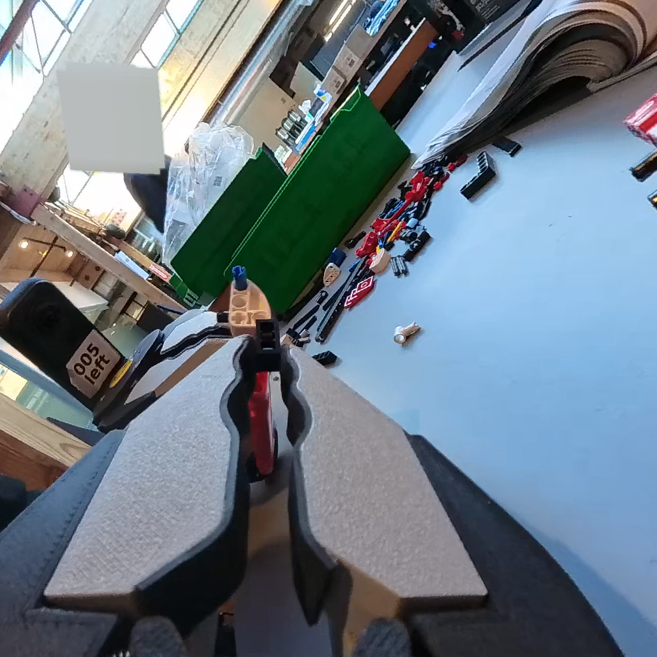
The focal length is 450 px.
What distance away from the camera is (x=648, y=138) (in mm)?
143

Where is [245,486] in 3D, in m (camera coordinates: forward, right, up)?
(0.313, -0.064, -0.122)

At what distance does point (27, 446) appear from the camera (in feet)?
2.65

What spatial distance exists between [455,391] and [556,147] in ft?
0.57

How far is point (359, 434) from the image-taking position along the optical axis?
0.10 metres

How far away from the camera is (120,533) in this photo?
6.4 centimetres

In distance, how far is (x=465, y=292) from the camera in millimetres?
267

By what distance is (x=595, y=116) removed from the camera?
285 mm

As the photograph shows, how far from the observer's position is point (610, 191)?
0.22m

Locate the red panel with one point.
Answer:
(260, 410)

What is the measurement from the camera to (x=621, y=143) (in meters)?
0.24

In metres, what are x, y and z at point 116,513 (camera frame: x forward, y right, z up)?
(0.068, -0.036, -0.032)

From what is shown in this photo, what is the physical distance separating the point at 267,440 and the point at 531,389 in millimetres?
103
